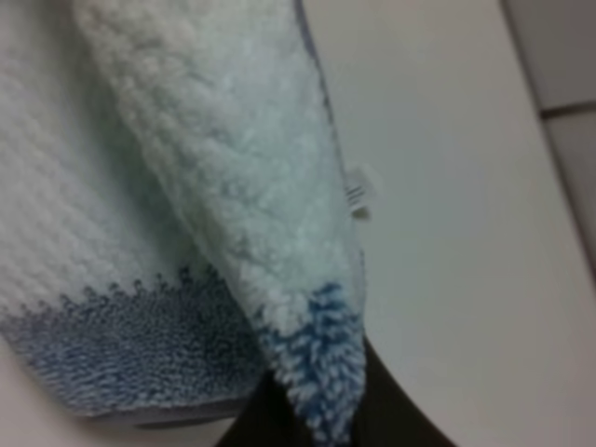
Range to point [460, 145] in inches? Answer in a sentence. Point [460, 145] lies at roughly 12.9 in from the camera.
Range to point [466, 150] in inches? Answer in a sentence. Point [466, 150] lies at roughly 13.0 in from the camera.
Range to point [576, 236] in inches? Answer in a sentence. Point [576, 236] lies at roughly 14.8 in from the camera.
Range to point [529, 281] in inches? Answer in a sentence. Point [529, 281] lies at roughly 14.0 in from the camera.
Range to point [547, 59] in inches? Answer in a sentence. Point [547, 59] lies at roughly 13.1 in from the camera.
Range to point [384, 241] in inches? Answer in a sentence. Point [384, 241] lies at roughly 11.8 in from the camera.
